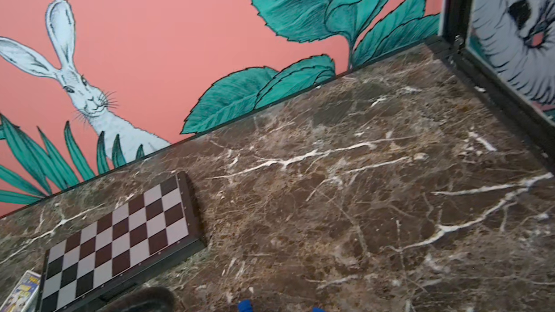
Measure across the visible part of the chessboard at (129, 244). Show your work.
Real size: about 28.4 cm
Edges: (38, 297), (196, 207)
Size in pixels = sqrt((196 - 38)^2 + (297 - 207)^2) = 182 px
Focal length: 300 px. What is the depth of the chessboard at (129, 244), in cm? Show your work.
Depth = focal length * real size / size in pixels = 300 * 28.4 / 182 = 46.8 cm
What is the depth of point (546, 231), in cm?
30.5
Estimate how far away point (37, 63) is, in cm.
52.0
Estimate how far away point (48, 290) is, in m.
0.47
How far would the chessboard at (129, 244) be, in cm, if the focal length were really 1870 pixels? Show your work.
Depth = focal length * real size / size in pixels = 1870 * 28.4 / 182 = 291.8 cm
